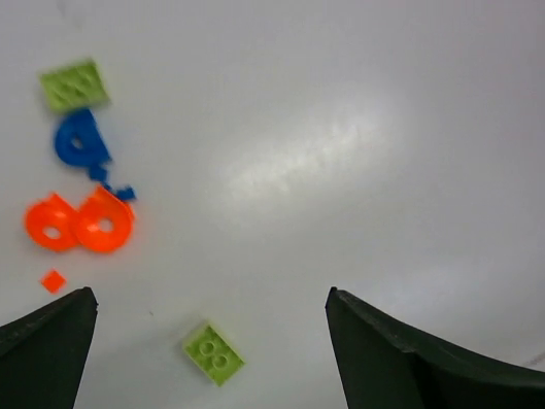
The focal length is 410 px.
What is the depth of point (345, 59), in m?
0.364
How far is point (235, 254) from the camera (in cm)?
35.8
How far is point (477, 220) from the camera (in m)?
0.381
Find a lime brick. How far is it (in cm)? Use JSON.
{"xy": [214, 353], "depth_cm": 34.1}
